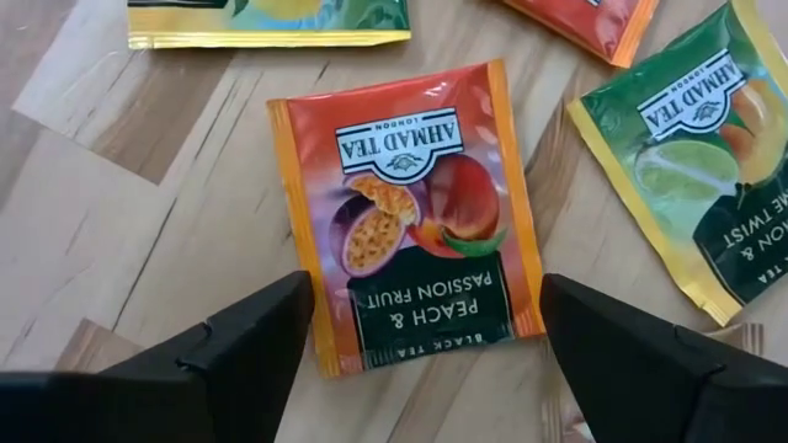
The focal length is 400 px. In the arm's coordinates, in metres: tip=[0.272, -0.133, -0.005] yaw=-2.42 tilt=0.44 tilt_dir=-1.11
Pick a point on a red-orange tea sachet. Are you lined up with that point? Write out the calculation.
Red-orange tea sachet: at (413, 215)
Spot straight below the gripper: (433, 294)
Offset right in the picture ≈ -0.006 m
Offset up in the picture ≈ 0.022 m
Picture right, in the arm's axes = (cos(yaw), sin(yaw)) = (cos(-2.42), sin(-2.42)) = (-0.751, -0.661)
Picture up, in the arm's axes = (-sin(yaw), cos(yaw)) = (0.661, -0.751)
Move = offset right × picture right + offset up × picture up = -0.006 × (-0.751, -0.661) + 0.022 × (0.661, -0.751) = (0.019, -0.013) m
Goal = tip + move = (0.272, -0.133) + (0.019, -0.013) = (0.291, -0.146) m
Distance to move = √(0.019² + (-0.013)²) = 0.023 m
Lined up (within 0.02 m)? 0.023 ≥ 0.02, so no
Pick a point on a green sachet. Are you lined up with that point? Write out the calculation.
Green sachet: at (702, 160)
Spot straight below the gripper: (433, 294)
Offset right in the picture ≈ 0.076 m
Offset up in the picture ≈ 0.037 m
Picture right, in the arm's axes = (cos(yaw), sin(yaw)) = (cos(-2.42), sin(-2.42)) = (-0.751, -0.661)
Picture up, in the arm's axes = (-sin(yaw), cos(yaw)) = (0.661, -0.751)
Move = offset right × picture right + offset up × picture up = 0.076 × (-0.751, -0.661) + 0.037 × (0.661, -0.751) = (-0.033, -0.078) m
Goal = tip + move = (0.272, -0.133) + (-0.033, -0.078) = (0.239, -0.211) m
Distance to move = √((-0.033)² + (-0.078)²) = 0.085 m
Lined up (within 0.02 m)? 0.085 ≥ 0.02, so no
